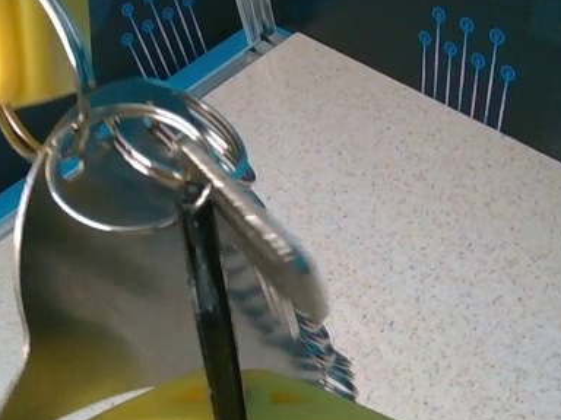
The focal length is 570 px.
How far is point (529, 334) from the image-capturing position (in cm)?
53.4

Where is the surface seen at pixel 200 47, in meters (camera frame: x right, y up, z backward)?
(-0.127, 0.259, -0.894)

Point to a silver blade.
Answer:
(260,232)

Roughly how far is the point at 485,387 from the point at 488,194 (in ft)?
0.704

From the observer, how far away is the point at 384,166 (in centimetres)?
68.4

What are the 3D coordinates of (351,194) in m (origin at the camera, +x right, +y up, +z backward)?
(0.081, 0.018, -0.668)

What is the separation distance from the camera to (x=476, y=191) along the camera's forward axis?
25.15 inches

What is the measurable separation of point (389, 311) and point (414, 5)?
35.1 cm

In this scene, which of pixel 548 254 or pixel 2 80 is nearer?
pixel 2 80

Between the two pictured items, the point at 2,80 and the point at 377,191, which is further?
the point at 377,191

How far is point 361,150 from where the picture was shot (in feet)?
2.321

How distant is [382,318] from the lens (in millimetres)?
567

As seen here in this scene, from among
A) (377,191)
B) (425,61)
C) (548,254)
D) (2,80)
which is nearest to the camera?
(2,80)

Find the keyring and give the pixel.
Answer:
(56, 21)

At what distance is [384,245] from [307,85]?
28.8 cm

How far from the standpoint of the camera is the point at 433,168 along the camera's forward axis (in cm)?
66.9

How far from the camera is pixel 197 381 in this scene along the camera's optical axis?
3.32 inches

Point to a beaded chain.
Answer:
[326,356]

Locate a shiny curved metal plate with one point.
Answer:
(100, 298)

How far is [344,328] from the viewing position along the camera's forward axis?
22.34 inches

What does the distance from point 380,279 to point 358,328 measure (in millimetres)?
60
